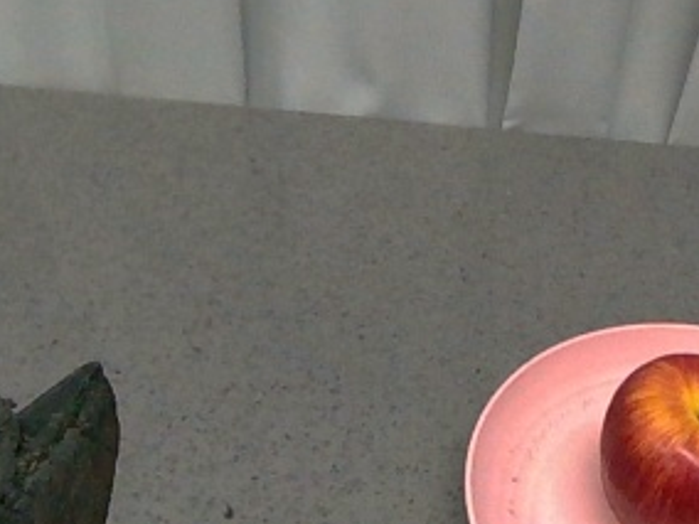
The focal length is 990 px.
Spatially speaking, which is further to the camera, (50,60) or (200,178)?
(50,60)

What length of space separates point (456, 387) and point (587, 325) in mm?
94

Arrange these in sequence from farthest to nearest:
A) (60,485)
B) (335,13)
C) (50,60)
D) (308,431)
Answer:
(50,60), (335,13), (308,431), (60,485)

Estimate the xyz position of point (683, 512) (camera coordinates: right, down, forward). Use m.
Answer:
(0.131, 0.099, 0.381)

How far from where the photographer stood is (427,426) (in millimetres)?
489

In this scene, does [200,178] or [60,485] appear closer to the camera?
[60,485]

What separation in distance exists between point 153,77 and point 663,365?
0.49 metres

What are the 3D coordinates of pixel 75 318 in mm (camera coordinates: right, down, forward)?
(-151, 31, 558)

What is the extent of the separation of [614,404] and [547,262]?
0.656ft

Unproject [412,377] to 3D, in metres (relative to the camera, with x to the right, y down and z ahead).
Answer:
(0.034, 0.060, 0.519)

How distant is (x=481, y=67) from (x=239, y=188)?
0.653 feet

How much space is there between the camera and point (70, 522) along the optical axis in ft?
0.30

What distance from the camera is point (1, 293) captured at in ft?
1.90

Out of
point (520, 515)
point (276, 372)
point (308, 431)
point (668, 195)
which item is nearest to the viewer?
point (520, 515)

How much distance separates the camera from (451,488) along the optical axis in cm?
45.8

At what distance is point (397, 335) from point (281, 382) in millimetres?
71

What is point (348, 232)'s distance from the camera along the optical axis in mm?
629

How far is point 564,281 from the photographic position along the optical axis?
0.59m

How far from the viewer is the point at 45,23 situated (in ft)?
2.48

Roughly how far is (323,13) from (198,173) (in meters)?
0.15

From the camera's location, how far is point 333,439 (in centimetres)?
48.3

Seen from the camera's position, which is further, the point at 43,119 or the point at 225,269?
the point at 43,119

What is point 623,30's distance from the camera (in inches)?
27.03
